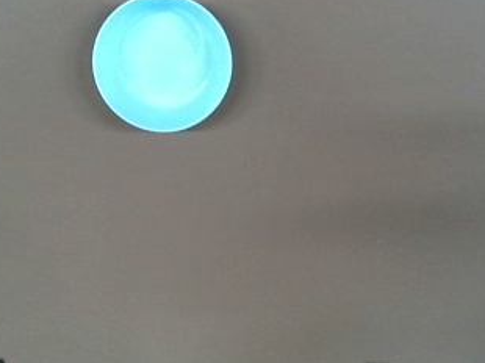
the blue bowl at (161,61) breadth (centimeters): 12.1
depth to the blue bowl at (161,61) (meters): 0.563
